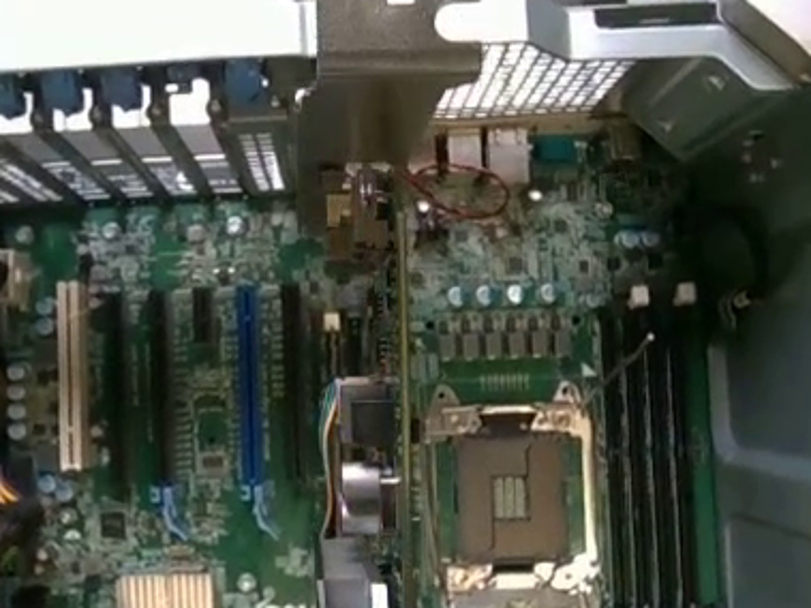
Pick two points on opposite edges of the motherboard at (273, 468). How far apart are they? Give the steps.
Real size ~ 30.4 cm
Edge pixels: (39, 483), (707, 441)
Apparent size = sqrt((707 - 39)**2 + (483 - 441)**2) = 669 px
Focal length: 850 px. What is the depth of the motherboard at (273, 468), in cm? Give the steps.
Distance = focal length * real size / apparent size = 850 * 30.4 / 669 = 38.6 cm
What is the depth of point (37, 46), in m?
0.247
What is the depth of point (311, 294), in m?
0.391
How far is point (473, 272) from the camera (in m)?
0.387
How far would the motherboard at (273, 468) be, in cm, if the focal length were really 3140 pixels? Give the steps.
Distance = focal length * real size / apparent size = 3140 * 30.4 / 669 = 142.7 cm
